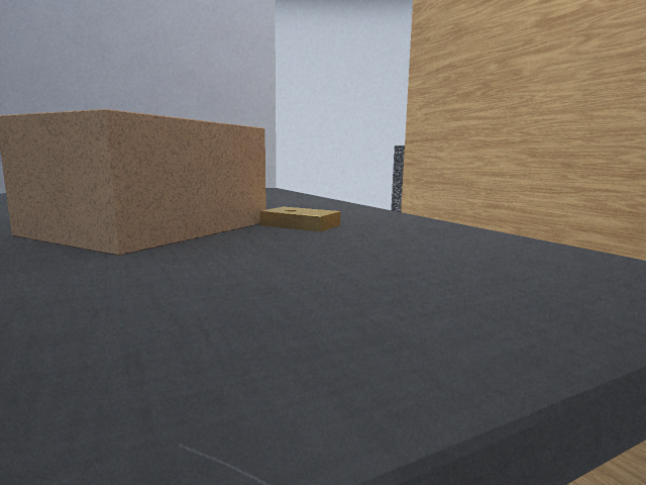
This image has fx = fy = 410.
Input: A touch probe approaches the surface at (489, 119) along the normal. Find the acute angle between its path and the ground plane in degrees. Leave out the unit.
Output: 0
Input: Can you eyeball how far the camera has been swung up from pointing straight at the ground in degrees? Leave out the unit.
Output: 78
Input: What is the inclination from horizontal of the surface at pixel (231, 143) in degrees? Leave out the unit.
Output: 90
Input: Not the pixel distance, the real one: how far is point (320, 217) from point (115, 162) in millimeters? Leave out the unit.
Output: 170
